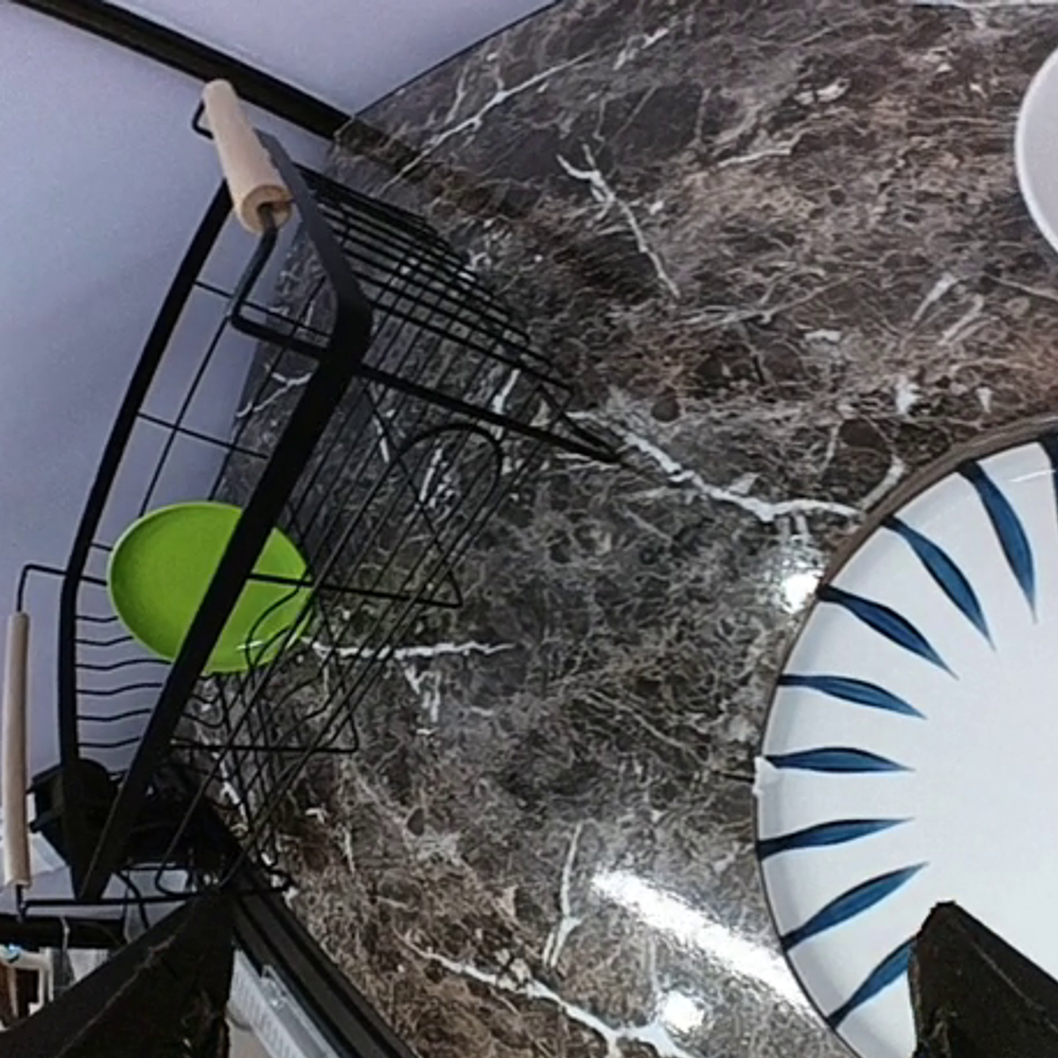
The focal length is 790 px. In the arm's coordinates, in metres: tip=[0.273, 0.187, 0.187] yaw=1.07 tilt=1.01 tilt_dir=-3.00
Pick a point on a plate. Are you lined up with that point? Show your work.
Plate: at (1052, 711)
Spot straight below the gripper: (953, 849)
Error right in the image ~ 0.033 m
Error up in the image ~ 0.036 m
Image right, in the arm's axes = (cos(yaw), sin(yaw)) = (cos(1.07), sin(1.07)) = (0.480, 0.877)
Image up, in the arm's axes = (-sin(yaw), cos(yaw)) = (-0.877, 0.480)
Move = error right * image right + error up * image up = 0.033 * (0.480, 0.877) + 0.036 * (-0.877, 0.480) = (-0.016, 0.046) m
Target = tip + move = (0.273, 0.187) + (-0.016, 0.046) = (0.257, 0.233) m
Distance to move = sqrt((-0.016)**2 + 0.046**2) = 0.049 m
Lined up (within 0.02 m)? 0.049 >= 0.02, so no
